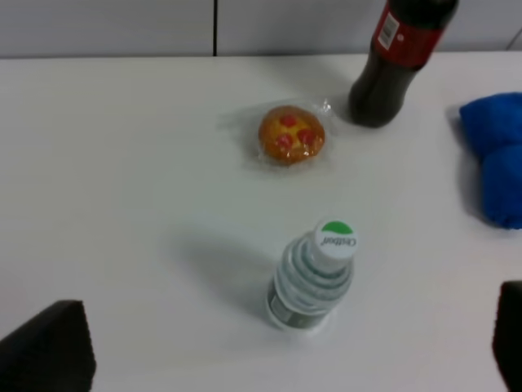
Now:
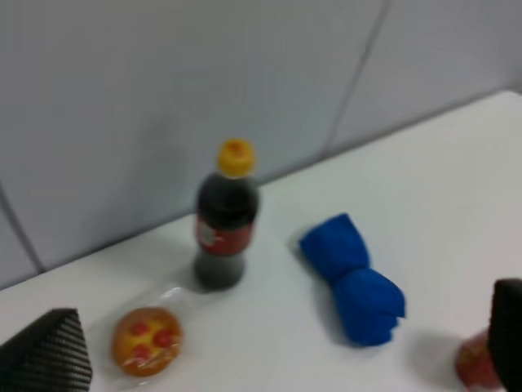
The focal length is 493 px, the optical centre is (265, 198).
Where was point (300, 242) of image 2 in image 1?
[462, 110]
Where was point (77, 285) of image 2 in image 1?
[241, 76]
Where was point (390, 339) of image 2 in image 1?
out of view
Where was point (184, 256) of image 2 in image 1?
[341, 88]
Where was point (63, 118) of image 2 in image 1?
out of view
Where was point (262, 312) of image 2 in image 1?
[401, 159]
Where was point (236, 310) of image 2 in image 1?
[377, 149]
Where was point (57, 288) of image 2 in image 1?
[223, 72]
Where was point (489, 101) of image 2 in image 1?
out of view
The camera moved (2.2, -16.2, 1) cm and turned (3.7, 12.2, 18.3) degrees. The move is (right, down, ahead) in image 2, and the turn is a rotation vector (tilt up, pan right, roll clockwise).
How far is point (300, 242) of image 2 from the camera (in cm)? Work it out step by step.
Same point in image 1: (462, 110)
Lens distortion: small
Without the rotation = (462, 110) rotated by (-3.7, -12.2, -18.3) degrees = (319, 108)
Disparity in y = 108 − 242 = -134 px
Pixels from centre = 108 − 198 = -90 px
Depth = (focal length × move down − pixels from centre × move ahead) / disparity = (493 × (-16.2) − (-90) × 1) / (-134) = (-7986.6 − (-90)) / (-134) = -7896.6 / (-134) = 58.9 cm
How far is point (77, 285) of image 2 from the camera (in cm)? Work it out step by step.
Same point in image 1: (241, 76)
Lens distortion: small
Without the rotation = (241, 76) rotated by (-3.7, -12.2, -18.3) degrees = (102, 136)
Disparity in y = 136 − 285 = -149 px
Pixels from centre = 136 − 198 = -62 px
Depth = (focal length × move down − pixels from centre × move ahead) / disparity = (493 × (-16.2) − (-62) × 1) / (-149) = (-7986.6 − (-62)) / (-149) = -7924.6 / (-149) = 53.2 cm
